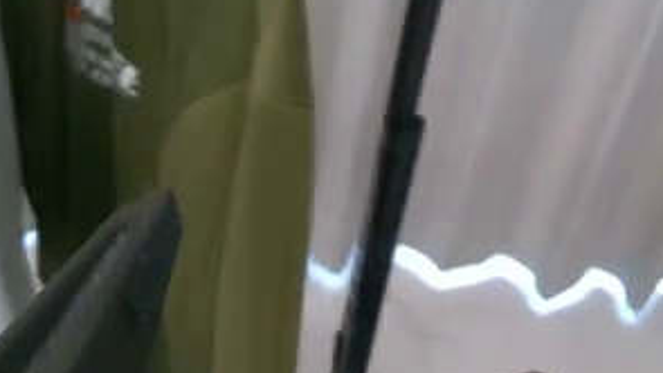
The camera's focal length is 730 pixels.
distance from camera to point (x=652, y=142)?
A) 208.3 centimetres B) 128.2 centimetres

B

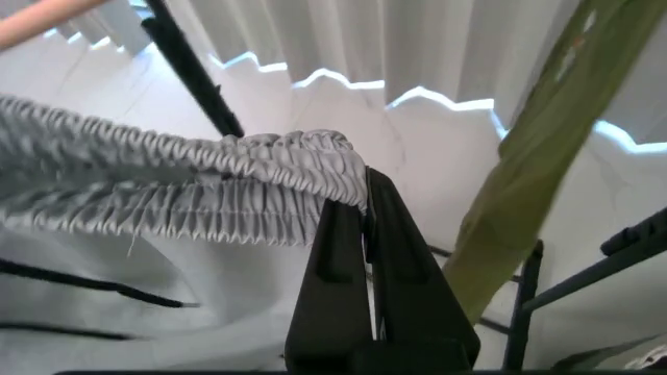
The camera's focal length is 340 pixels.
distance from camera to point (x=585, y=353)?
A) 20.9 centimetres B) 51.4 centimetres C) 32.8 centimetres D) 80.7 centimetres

D

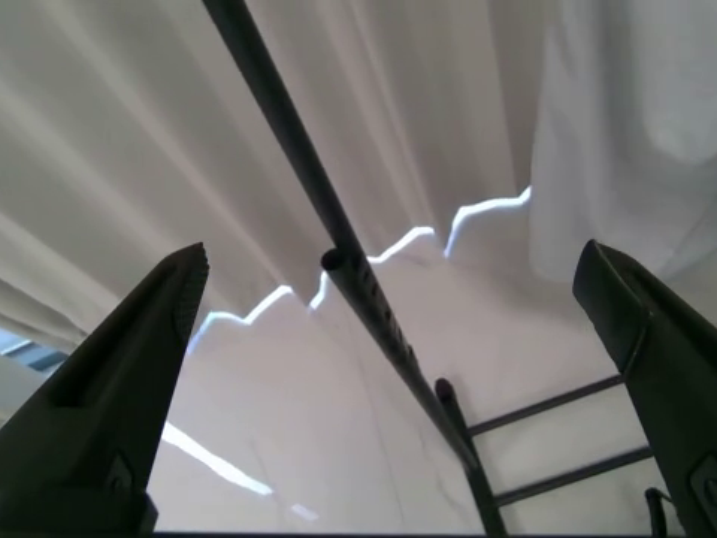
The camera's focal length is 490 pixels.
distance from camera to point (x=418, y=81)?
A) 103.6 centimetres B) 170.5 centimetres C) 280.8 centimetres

A

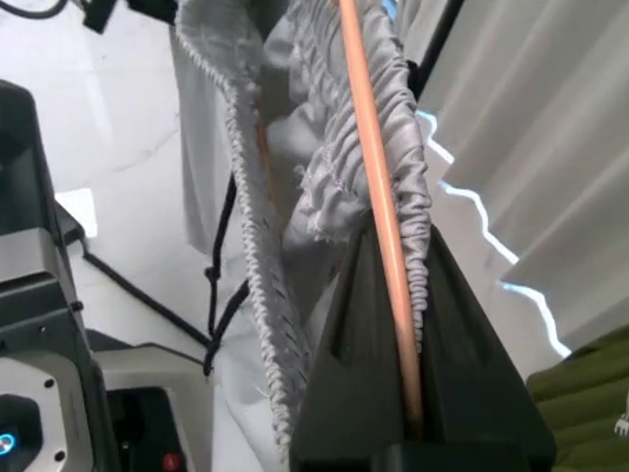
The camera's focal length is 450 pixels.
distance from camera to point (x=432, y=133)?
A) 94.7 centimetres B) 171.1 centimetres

B

